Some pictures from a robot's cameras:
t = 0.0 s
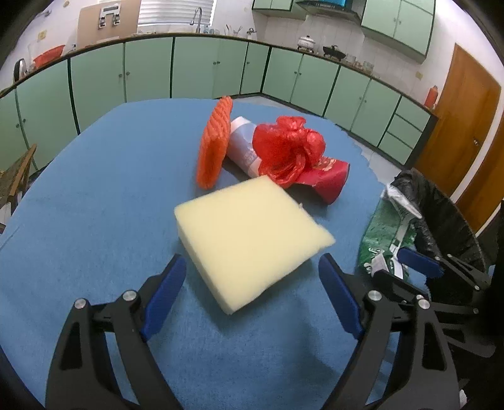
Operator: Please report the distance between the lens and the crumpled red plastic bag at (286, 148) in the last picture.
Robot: 17.4 cm
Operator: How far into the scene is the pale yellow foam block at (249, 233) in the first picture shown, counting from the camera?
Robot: 12.6 cm
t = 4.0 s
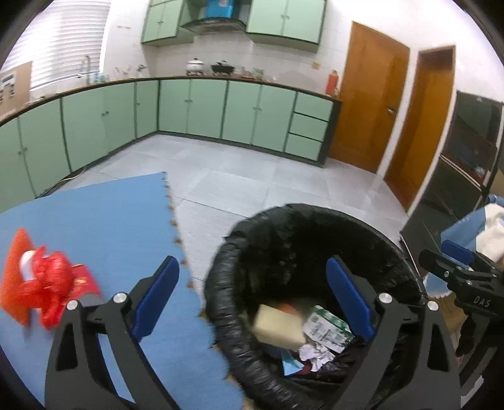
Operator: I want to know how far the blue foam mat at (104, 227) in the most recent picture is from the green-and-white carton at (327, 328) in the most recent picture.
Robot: 47.7 cm
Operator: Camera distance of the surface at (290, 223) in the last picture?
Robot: 30.6 cm
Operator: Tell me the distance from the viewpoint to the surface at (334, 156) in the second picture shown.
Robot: 242.3 cm
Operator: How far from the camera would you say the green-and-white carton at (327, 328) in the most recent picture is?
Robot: 34.5 cm
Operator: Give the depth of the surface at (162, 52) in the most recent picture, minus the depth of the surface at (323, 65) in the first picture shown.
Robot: 39.9 cm
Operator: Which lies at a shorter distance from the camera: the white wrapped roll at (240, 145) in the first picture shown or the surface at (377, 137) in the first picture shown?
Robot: The white wrapped roll at (240, 145) in the first picture shown
